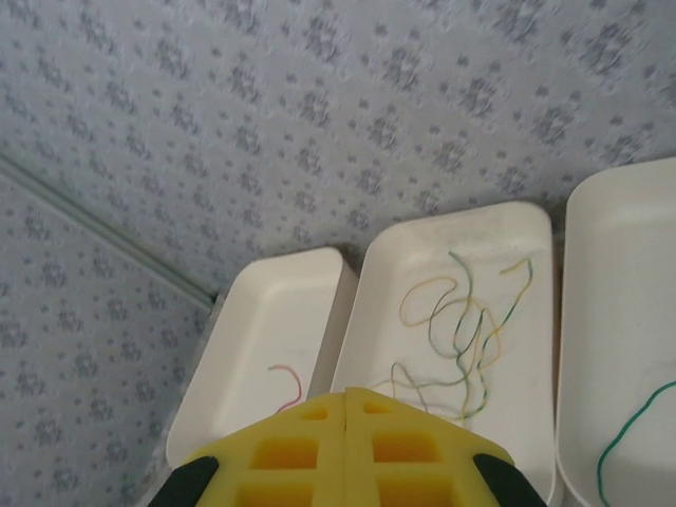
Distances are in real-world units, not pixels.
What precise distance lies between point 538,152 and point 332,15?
27.5cm

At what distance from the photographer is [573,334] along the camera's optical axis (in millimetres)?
415

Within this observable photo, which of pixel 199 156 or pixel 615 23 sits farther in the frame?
pixel 199 156

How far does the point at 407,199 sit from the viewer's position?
585mm

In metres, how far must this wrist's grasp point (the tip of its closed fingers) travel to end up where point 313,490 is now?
0.037

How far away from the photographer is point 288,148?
1.809 feet

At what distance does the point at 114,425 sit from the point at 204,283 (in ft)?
1.091

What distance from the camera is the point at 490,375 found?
48.6cm

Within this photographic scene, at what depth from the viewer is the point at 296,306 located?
29.73 inches

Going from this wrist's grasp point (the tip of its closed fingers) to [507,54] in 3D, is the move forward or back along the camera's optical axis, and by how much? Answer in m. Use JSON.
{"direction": "forward", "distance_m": 0.299}

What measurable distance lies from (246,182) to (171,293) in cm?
42.1

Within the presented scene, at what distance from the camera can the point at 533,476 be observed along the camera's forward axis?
0.405m

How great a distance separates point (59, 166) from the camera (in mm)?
692

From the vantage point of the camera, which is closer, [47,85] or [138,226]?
[47,85]

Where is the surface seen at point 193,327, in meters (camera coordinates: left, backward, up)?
(0.335, -0.948, -0.170)

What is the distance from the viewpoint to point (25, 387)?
26.42 inches

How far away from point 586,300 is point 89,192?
0.802 meters

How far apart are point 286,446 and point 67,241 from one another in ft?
2.786

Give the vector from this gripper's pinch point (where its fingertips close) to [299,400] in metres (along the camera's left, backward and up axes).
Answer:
(0.062, -0.532, -0.188)

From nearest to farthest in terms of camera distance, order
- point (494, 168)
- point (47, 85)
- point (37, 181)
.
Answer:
point (494, 168) < point (47, 85) < point (37, 181)

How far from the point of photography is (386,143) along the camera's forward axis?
1.675 ft

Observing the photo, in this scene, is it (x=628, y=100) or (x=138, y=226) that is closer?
(x=628, y=100)

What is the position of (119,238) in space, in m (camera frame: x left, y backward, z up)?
(0.444, -0.829, 0.032)

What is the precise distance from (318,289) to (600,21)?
0.543 meters

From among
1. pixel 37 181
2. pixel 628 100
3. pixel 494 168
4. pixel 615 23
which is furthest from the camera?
pixel 37 181

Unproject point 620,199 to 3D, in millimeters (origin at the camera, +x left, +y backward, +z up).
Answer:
(-330, -479, 64)

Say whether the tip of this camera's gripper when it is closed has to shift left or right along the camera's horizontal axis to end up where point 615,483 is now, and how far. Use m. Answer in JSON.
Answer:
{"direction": "right", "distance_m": 0.248}
